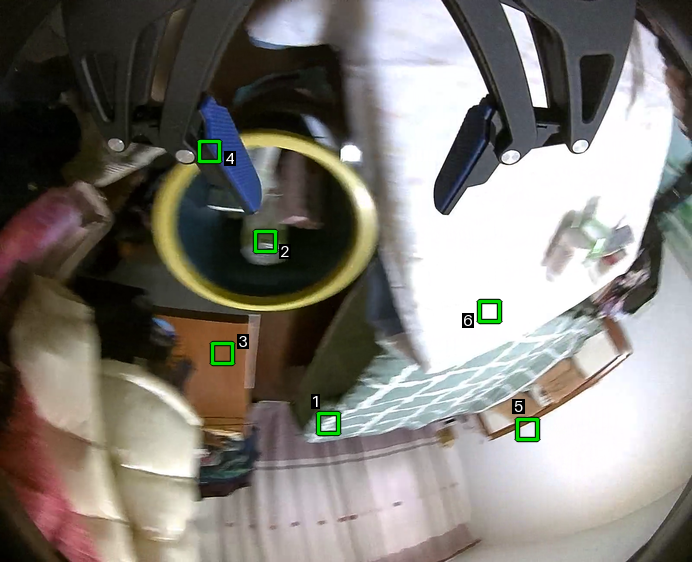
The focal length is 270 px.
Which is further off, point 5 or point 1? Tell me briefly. Of point 5 and point 1, the one with the larger depth is point 5.
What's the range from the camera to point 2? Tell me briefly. The camera sees point 2 at a depth of 0.342 meters.
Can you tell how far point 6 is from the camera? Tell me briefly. Point 6 has a depth from the camera of 0.372 meters.
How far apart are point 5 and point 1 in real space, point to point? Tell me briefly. A string stretched from point 5 to point 1 would measure 2.249 meters.
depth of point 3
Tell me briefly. The distance between the lens and point 3 is 0.660 meters.
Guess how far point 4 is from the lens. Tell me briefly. Relative to the camera, point 4 sits at a depth of 0.067 meters.
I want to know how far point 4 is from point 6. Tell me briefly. Taking depth into account, point 4 and point 6 are 0.413 meters apart.
